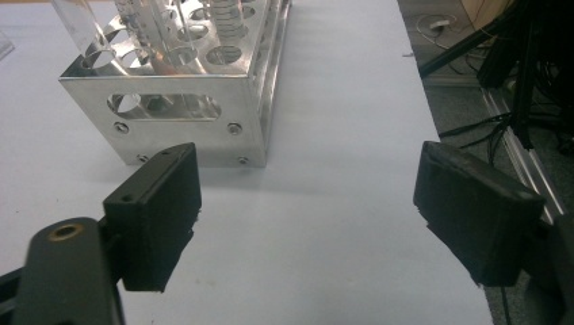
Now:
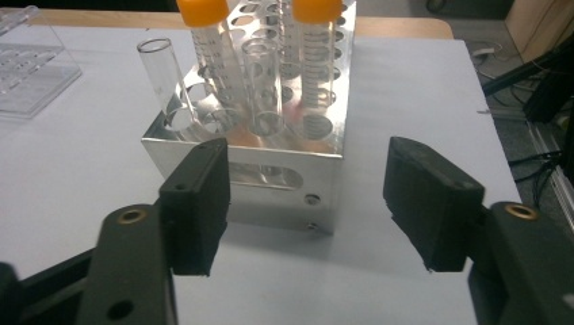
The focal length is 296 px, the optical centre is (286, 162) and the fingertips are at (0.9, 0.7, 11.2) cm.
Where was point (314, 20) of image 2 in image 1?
out of view
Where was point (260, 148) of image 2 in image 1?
[174, 75]
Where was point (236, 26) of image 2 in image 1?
out of view
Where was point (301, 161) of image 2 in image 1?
[212, 85]
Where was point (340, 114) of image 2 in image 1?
[250, 44]
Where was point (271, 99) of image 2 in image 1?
[187, 36]
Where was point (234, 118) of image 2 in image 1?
[152, 54]
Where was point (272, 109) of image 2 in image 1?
[187, 44]
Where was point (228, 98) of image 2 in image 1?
[146, 38]
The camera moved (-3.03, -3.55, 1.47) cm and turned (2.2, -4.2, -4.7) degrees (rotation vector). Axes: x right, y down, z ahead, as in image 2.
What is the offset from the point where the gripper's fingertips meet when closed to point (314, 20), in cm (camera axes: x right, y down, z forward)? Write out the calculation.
Match in image 1: out of view, so can't triangulate
Estimated depth ≈ 12.1 cm
Right of the camera = (x - centre x) · depth / focal length = (314 - 286) · 12.1 / 296 = 1.1 cm
Down from the camera = (y - centre y) · depth / focal length = (20 - 162) · 12.1 / 296 = -5.8 cm
Offset = (right, down, depth) - fingertips = (1.1, -5.8, 12.1) - (0.9, 0.7, 11.2) = (0.2, -6.5, 0.9) cm
Would the fingertips close on that exact spot? no
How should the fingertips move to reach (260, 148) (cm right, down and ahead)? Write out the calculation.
Match in image 1: (174, 75)
Lens distortion: small
Without the rotation = (174, 75) rotated by (-2.2, 4.2, 4.7) degrees = (206, 81)
Disparity in y = 81 - 148 = -67 px
Pixels from centre = 81 - 162 = -81 px
Depth = (focal length · move down - pixels from centre · move ahead) / disparity = (296 · (-3.55) - (-81) · 1.47) / (-67) = (-1050.8 - (-119.07)) / (-67) = -931.73 / (-67) = 13.9 cm
Right of the camera = (x - centre x) · depth / focal length = (260 - 286) · 13.9 / 296 = -1.2 cm
Down from the camera = (y - centre y) · depth / focal length = (148 - 162) · 13.9 / 296 = -0.7 cm
Offset = (right, down, depth) - fingertips = (-1.2, -0.7, 13.9) - (0.9, 0.7, 11.2) = (-2.1, -1.4, 2.7) cm
Would the fingertips close on that exact spot? no
